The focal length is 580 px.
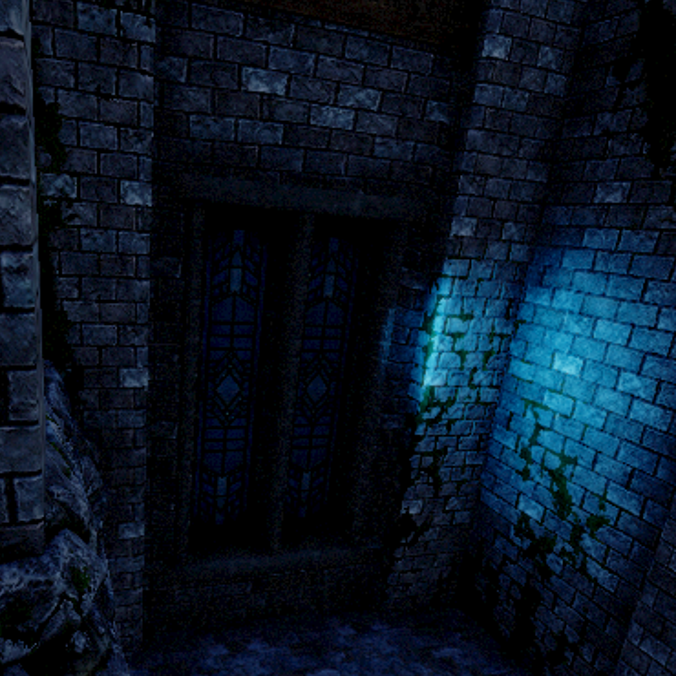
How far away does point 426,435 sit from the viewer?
20.8ft

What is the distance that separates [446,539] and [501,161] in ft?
13.3

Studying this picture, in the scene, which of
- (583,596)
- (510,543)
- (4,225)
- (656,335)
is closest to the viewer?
(4,225)

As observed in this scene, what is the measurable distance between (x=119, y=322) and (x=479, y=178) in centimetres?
358

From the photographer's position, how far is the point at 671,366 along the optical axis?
5102 mm

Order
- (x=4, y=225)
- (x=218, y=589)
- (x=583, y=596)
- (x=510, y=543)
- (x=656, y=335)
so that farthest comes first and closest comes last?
(x=510, y=543) > (x=218, y=589) > (x=583, y=596) > (x=656, y=335) > (x=4, y=225)

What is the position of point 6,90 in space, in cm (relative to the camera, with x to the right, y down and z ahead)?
(-93, -68, 165)

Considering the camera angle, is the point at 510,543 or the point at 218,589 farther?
the point at 510,543

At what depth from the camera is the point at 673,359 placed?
510cm

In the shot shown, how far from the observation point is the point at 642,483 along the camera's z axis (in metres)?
5.20

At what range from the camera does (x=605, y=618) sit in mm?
5356

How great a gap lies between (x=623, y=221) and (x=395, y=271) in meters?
1.96

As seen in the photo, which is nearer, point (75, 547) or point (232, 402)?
point (75, 547)

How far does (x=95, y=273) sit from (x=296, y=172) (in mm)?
1998

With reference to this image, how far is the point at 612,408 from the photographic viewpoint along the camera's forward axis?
5527 millimetres

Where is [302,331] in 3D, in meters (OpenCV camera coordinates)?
(-0.37, -0.03, 5.70)

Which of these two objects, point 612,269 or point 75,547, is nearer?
point 75,547

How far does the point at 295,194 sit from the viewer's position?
5364 mm

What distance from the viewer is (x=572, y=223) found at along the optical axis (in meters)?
6.13

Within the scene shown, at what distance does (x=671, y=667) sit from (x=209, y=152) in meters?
5.48

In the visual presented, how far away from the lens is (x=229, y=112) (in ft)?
16.8

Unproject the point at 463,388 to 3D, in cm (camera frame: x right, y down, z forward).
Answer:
(129, 58, 642)

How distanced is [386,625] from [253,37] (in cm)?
604
